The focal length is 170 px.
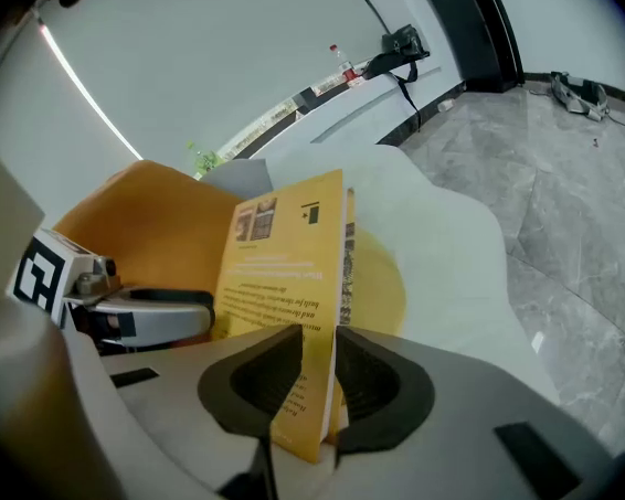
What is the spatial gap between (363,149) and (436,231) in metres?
0.26

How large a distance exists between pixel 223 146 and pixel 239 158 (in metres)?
0.10

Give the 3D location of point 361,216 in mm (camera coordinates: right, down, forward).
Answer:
(84, -57, 274)

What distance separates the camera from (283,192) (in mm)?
149

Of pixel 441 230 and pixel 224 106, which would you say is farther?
pixel 224 106

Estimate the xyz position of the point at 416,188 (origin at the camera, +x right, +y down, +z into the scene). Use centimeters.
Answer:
(18.1, -10.8, 25.0)

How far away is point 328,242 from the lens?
119mm

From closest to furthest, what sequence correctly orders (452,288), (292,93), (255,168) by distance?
(452,288), (255,168), (292,93)

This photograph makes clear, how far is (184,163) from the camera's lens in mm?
597

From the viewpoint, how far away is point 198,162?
0.49 metres

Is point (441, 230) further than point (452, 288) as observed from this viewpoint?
Yes

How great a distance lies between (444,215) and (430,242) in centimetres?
5.3

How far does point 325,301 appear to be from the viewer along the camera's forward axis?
10.9cm

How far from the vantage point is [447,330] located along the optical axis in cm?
15.3

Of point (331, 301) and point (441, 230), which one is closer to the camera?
point (331, 301)

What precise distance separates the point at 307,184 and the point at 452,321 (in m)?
0.22

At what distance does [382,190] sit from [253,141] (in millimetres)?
764

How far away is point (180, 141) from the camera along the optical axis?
545 millimetres

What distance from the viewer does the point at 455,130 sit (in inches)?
22.80

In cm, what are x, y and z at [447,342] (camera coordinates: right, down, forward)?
(15.7, 11.0, 14.8)

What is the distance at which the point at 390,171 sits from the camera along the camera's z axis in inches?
11.31

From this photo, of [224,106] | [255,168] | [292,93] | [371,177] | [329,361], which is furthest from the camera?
[292,93]
